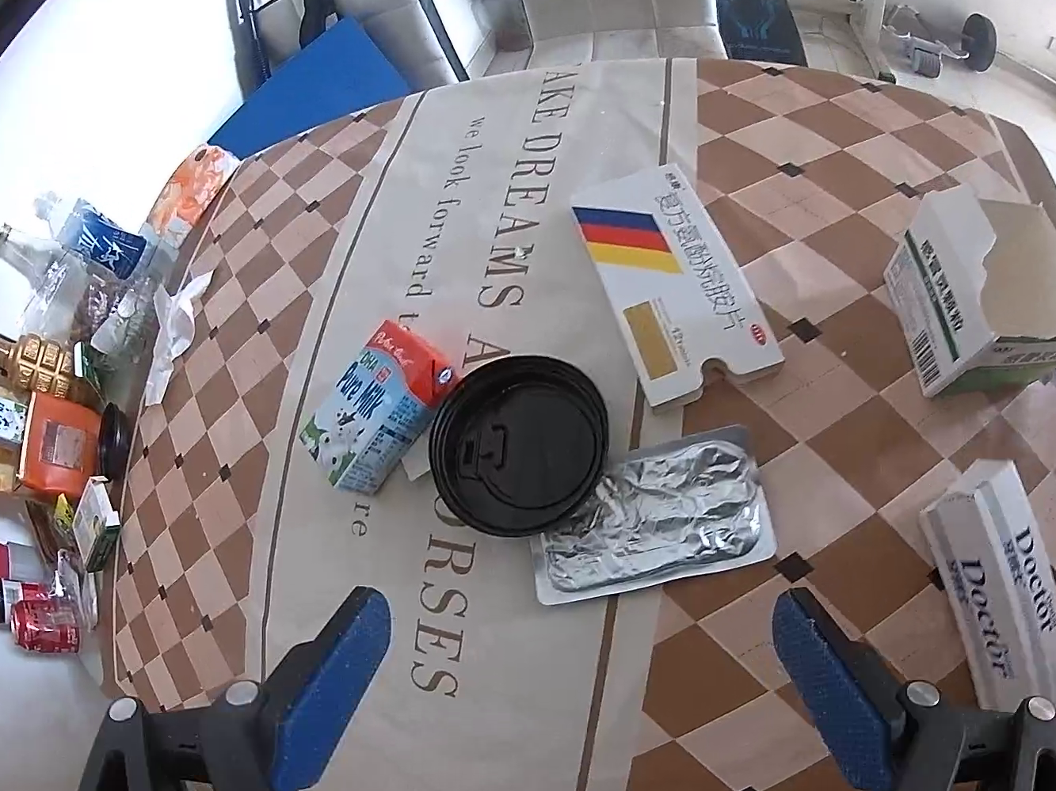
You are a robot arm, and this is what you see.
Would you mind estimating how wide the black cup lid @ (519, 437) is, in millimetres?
86 mm
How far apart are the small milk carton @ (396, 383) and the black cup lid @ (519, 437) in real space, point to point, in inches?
2.7 in
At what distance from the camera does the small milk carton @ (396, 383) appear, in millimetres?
227 mm
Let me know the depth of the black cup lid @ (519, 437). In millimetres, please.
231 mm
